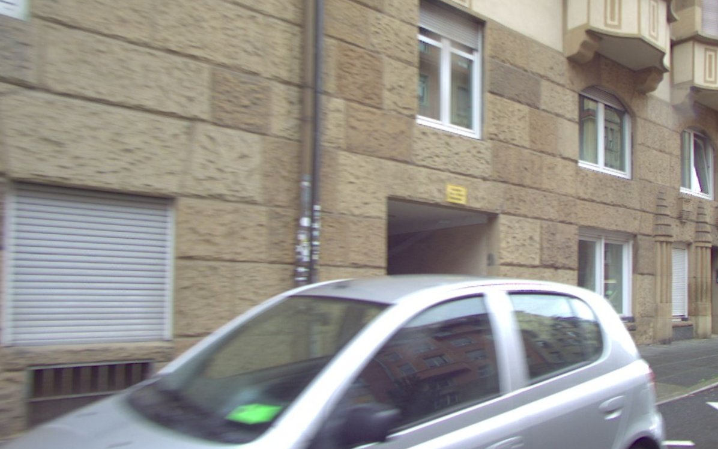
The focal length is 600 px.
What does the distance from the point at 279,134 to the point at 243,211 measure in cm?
98

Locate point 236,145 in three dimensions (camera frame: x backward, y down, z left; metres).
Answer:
(-6.68, -0.81, 1.30)

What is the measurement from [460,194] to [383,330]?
17.3ft

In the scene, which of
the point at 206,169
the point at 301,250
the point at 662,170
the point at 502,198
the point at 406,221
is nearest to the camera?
the point at 206,169

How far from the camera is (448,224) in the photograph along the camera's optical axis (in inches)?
398

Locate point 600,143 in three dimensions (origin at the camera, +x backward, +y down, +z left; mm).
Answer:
(-11097, -1496, -4623)

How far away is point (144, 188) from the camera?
612cm

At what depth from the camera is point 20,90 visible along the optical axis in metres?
5.59

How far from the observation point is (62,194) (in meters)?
5.84

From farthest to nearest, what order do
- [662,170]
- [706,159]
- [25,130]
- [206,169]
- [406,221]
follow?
[706,159] → [662,170] → [406,221] → [206,169] → [25,130]

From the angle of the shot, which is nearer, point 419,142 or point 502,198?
point 419,142

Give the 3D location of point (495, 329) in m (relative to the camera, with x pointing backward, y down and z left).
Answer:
(-3.96, 0.69, -0.94)

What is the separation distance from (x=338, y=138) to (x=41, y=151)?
3150 millimetres

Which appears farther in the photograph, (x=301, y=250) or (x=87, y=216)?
(x=301, y=250)

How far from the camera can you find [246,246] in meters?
6.65

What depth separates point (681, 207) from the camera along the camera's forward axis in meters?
12.3

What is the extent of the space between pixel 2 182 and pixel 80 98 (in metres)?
0.99

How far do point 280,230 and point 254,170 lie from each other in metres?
0.70

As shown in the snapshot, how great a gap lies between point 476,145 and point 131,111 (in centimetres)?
479

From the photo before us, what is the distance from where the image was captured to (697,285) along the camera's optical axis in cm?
1286

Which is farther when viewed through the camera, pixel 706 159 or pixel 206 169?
pixel 706 159

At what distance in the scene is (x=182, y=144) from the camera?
6.37 metres

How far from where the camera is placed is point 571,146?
1015 centimetres
